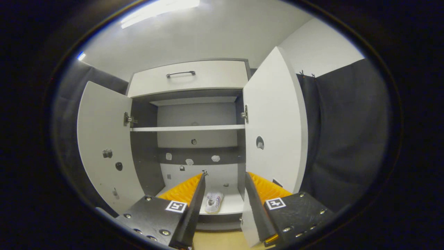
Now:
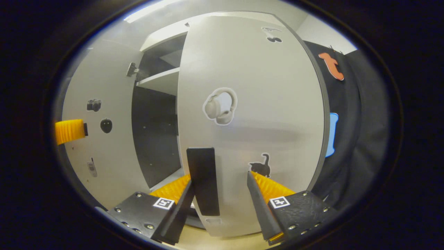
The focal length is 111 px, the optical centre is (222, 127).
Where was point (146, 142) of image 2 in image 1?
[142, 171]
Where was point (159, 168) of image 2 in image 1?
[152, 188]
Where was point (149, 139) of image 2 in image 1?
[143, 169]
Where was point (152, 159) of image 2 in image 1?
[147, 183]
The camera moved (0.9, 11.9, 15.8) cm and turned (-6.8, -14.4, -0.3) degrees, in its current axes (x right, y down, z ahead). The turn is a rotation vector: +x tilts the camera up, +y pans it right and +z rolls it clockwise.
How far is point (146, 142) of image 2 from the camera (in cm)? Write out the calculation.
In image 1: (142, 171)
Lens distortion: too large to triangulate
Estimated depth ≈ 33.2 cm
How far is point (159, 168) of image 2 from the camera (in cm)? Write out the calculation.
In image 1: (152, 188)
Lens distortion: too large to triangulate
Estimated depth ≈ 38.2 cm
